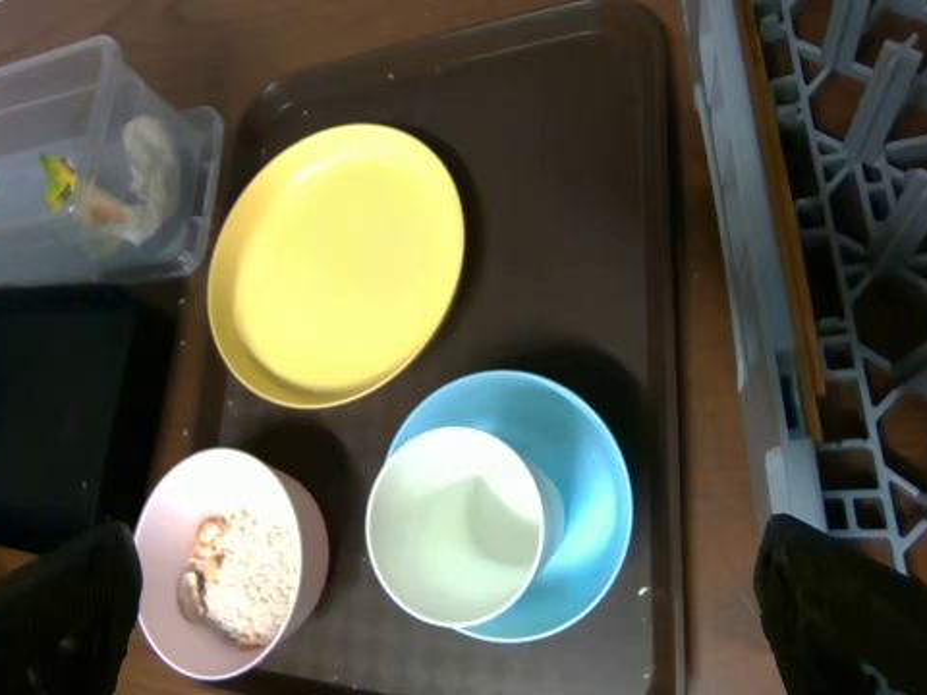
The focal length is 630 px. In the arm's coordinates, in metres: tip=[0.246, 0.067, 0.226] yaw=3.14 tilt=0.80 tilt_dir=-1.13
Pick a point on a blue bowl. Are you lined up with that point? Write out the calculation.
Blue bowl: at (510, 404)
Spot straight below the gripper: (620, 543)
Offset right in the image ≈ -0.052 m
Offset up in the image ≈ 0.066 m
Image right, in the arm's axes = (cos(yaw), sin(yaw)) = (cos(3.14), sin(3.14)) = (-1.000, 0.002)
Image up, in the arm's axes = (-sin(yaw), cos(yaw)) = (-0.002, -1.000)
Move = offset right * image right + offset up * image up = -0.052 * (-1.000, 0.002) + 0.066 * (-0.002, -1.000) = (0.052, -0.066) m
Goal = tip + move = (0.246, 0.067) + (0.052, -0.066) = (0.298, 0.001) m
Length of the move = sqrt(0.052^2 + (-0.066)^2) = 0.084 m
Lined up (within 0.02 m)? 0.084 >= 0.02, so no
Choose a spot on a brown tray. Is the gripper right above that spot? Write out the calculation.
Brown tray: at (528, 93)
Spot straight below the gripper: (620, 543)
Offset right in the image ≈ -0.040 m
Offset up in the image ≈ 0.259 m
Image right, in the arm's axes = (cos(yaw), sin(yaw)) = (cos(3.14), sin(3.14)) = (-1.000, 0.002)
Image up, in the arm's axes = (-sin(yaw), cos(yaw)) = (-0.002, -1.000)
Move = offset right * image right + offset up * image up = -0.040 * (-1.000, 0.002) + 0.259 * (-0.002, -1.000) = (0.039, -0.259) m
Goal = tip + move = (0.246, 0.067) + (0.039, -0.259) = (0.285, -0.192) m
Length of the move = sqrt(0.039^2 + (-0.259)^2) = 0.262 m
Lined up (within 0.02 m)? 0.262 >= 0.02, so no
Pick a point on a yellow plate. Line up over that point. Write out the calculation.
Yellow plate: at (335, 269)
Spot straight below the gripper: (620, 543)
Offset right in the image ≈ -0.172 m
Offset up in the image ≈ 0.166 m
Image right, in the arm's axes = (cos(yaw), sin(yaw)) = (cos(3.14), sin(3.14)) = (-1.000, 0.002)
Image up, in the arm's axes = (-sin(yaw), cos(yaw)) = (-0.002, -1.000)
Move = offset right * image right + offset up * image up = -0.172 * (-1.000, 0.002) + 0.166 * (-0.002, -1.000) = (0.172, -0.166) m
Goal = tip + move = (0.246, 0.067) + (0.172, -0.166) = (0.418, -0.099) m
Length of the move = sqrt(0.172^2 + (-0.166)^2) = 0.239 m
Lined up before moving (within 0.02 m)? 0.239 >= 0.02, so no
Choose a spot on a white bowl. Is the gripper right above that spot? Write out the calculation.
White bowl: at (219, 483)
Spot straight below the gripper: (620, 543)
Offset right in the image ≈ -0.232 m
Offset up in the image ≈ 0.030 m
Image right, in the arm's axes = (cos(yaw), sin(yaw)) = (cos(3.14), sin(3.14)) = (-1.000, 0.002)
Image up, in the arm's axes = (-sin(yaw), cos(yaw)) = (-0.002, -1.000)
Move = offset right * image right + offset up * image up = -0.232 * (-1.000, 0.002) + 0.030 * (-0.002, -1.000) = (0.232, -0.030) m
Goal = tip + move = (0.246, 0.067) + (0.232, -0.030) = (0.478, 0.037) m
Length of the move = sqrt(0.232^2 + (-0.030)^2) = 0.234 m
Lined up (within 0.02 m)? 0.234 >= 0.02, so no
